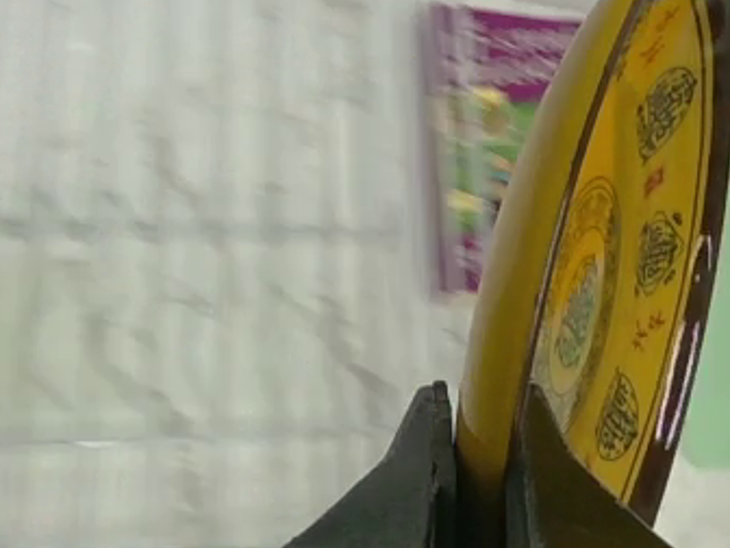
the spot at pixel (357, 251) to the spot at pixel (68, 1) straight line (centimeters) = 22.1
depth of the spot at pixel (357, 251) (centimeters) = 49.0
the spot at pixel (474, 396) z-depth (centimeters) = 10.6
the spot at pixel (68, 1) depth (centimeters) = 52.2
